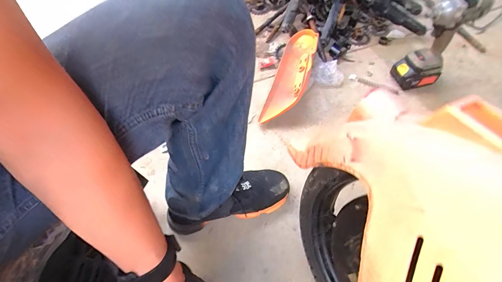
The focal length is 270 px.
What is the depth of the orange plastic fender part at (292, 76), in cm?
81.3
